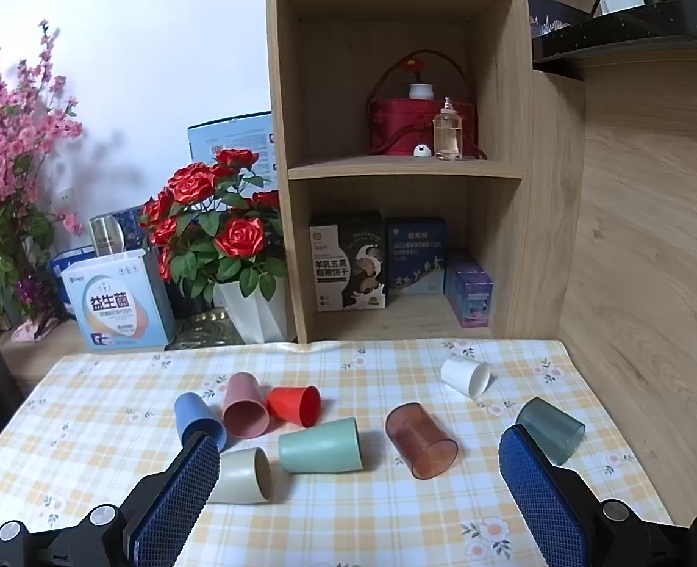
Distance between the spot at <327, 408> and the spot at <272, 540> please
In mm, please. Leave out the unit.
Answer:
251
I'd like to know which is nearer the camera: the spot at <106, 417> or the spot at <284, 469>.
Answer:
spot at <284, 469>
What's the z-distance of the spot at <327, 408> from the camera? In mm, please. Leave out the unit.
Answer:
591
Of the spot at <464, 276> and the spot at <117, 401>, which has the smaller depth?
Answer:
spot at <117, 401>
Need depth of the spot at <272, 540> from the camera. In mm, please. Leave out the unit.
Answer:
368
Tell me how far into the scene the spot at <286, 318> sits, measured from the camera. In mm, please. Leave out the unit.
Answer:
769
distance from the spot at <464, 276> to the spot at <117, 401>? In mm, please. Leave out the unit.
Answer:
791
